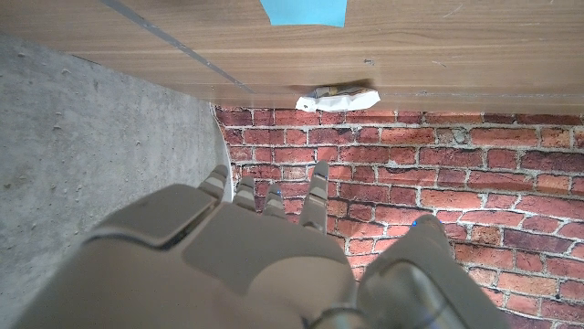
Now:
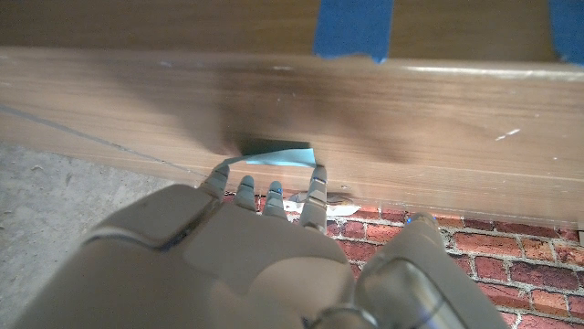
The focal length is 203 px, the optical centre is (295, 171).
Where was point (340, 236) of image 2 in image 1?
[355, 142]
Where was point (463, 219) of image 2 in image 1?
[482, 115]
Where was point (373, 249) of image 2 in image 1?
[387, 152]
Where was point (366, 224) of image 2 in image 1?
[381, 128]
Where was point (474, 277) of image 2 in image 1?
[484, 168]
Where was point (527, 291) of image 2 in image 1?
[534, 176]
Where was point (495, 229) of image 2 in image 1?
[516, 122]
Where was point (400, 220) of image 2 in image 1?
[416, 122]
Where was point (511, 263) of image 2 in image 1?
[524, 153]
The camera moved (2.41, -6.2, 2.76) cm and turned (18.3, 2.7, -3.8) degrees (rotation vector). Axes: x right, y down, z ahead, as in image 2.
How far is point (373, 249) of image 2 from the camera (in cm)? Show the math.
Same point in image 1: (387, 152)
Lens distortion: small, but non-square pixels can throw off triangulation
Depth by eye ≈ 73.3 cm
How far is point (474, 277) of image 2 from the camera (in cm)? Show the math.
Same point in image 1: (484, 168)
Lens distortion: small, but non-square pixels can throw off triangulation
Depth by eye ≈ 64.1 cm
